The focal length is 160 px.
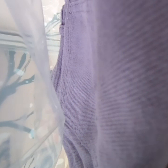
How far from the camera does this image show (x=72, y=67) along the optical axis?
16.7 cm

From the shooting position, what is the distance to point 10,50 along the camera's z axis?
2.050ft

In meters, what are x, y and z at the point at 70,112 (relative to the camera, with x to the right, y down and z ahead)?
(-0.012, 0.029, 0.174)

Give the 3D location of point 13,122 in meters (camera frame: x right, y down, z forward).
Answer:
(-0.220, 0.117, 0.576)

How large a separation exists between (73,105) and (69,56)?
0.159 feet

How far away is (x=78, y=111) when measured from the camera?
0.156 meters

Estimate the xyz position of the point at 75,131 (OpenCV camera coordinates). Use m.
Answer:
(-0.006, 0.044, 0.161)

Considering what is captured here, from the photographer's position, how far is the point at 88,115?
0.142 meters

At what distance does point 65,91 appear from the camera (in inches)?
7.27

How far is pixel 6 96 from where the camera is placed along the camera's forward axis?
1.942 ft

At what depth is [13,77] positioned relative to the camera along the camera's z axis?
61.1 centimetres

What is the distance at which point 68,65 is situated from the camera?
0.177m

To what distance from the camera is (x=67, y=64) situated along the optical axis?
0.179 metres

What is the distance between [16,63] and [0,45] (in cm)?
7.1
